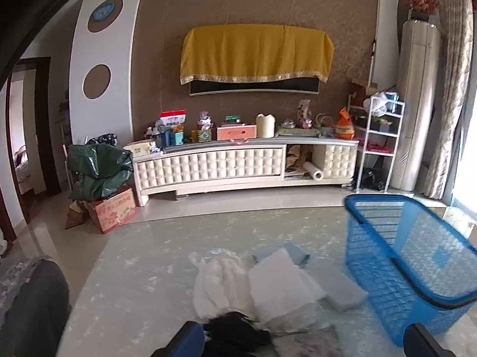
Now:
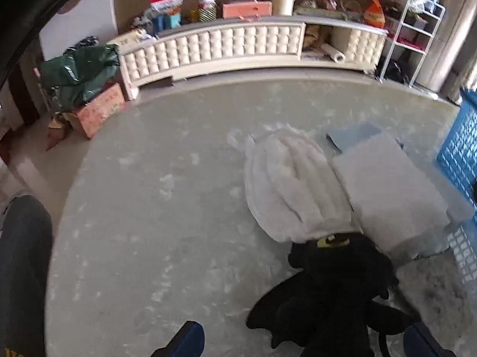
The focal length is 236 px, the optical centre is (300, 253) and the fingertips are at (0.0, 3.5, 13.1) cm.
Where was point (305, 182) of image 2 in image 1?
[224, 286]
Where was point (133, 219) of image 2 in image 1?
[129, 298]
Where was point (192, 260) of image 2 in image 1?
[158, 326]
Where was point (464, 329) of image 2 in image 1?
out of view
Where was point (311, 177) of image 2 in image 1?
[230, 283]
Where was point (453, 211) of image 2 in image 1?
[339, 298]
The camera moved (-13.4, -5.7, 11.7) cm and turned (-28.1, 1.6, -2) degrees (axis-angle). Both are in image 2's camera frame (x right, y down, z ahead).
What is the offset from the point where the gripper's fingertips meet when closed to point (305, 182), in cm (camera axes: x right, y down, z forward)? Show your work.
Same point in image 1: (224, 286)
Lens distortion: small
With the camera's turn undone = (224, 286) rotated by (28.1, -1.6, 2) degrees = (213, 163)
Parallax in x = 213 - 305 = -92 px
Pixels from centre = 213 - 300 = -87 px
Depth = (focal length * move right - pixels from centre * move ahead) / parallax = (236 * (-13.4) - (-87) * 11.7) / (-92) = (-3162.4 - (-1017.9)) / (-92) = -2144.5 / (-92) = 23.3 cm
Right of the camera ~ 0.4 cm
Down from the camera ~ -7.2 cm
Offset = (right, down, depth) - fingertips = (0.4, -7.2, 23.3) - (0.0, 3.5, 13.1) = (0.4, -10.7, 10.2) cm
Is that point where the fingertips would close? no
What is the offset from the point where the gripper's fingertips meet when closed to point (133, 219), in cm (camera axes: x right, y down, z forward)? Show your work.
Same point in image 1: (129, 298)
Lens distortion: too large to triangulate
Depth by eye ~ 20.3 cm
Right of the camera ~ -17.8 cm
Down from the camera ~ -3.7 cm
Offset = (right, down, depth) - fingertips = (-17.8, -3.7, 20.3) - (0.0, 3.5, 13.1) = (-17.8, -7.2, 7.2) cm
Is that point where the fingertips would close? no
